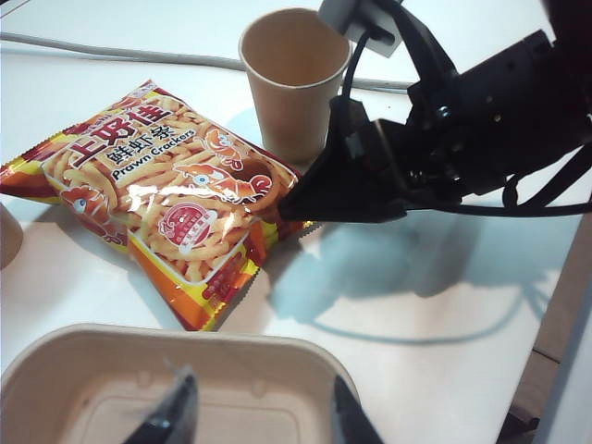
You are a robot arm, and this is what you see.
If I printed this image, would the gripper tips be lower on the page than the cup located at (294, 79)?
yes
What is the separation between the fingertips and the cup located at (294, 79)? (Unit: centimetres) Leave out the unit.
27
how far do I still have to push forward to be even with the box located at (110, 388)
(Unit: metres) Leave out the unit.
0.11
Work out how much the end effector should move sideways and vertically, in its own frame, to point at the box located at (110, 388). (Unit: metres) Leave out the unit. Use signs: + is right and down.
-0.11, 0.14
